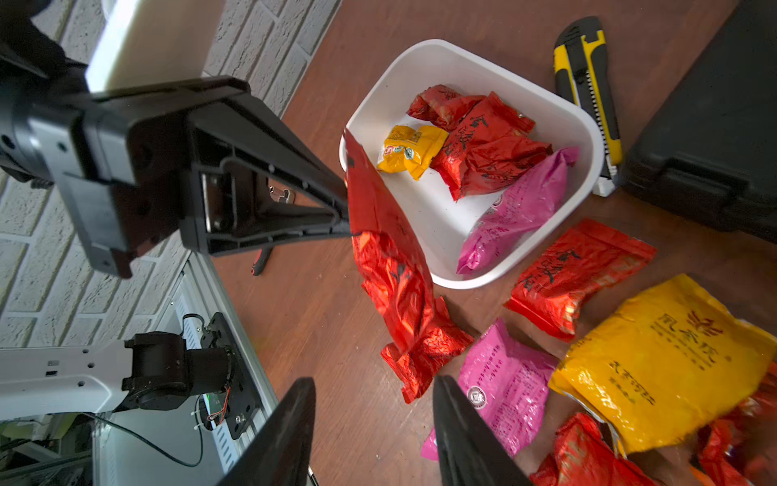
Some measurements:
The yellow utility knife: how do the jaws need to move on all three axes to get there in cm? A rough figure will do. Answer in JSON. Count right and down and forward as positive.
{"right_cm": 19, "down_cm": -12, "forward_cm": 23}
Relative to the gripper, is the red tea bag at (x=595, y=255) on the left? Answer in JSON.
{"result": false}
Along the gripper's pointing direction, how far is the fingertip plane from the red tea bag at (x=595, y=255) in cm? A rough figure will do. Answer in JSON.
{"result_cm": 12}
